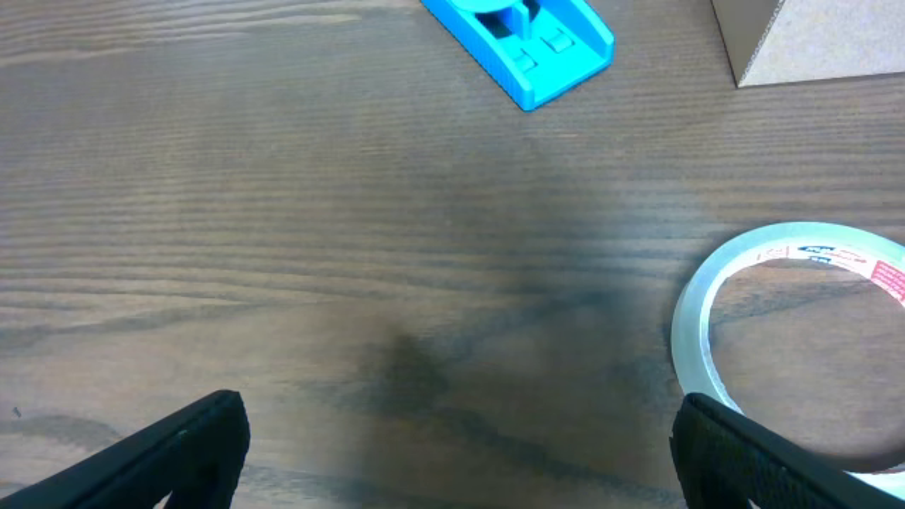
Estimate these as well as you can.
| axial distance tip to the tape roll at column 835, row 245 | 0.077 meters |
| gripper tip distance to the blue plastic block at column 542, row 41 | 0.198 meters |
| gripper line to the tape roll at column 835, row 245, vertical (wrist cam) | 0.004 meters up |
| lateral correction for the tape roll at column 835, row 245 | right |
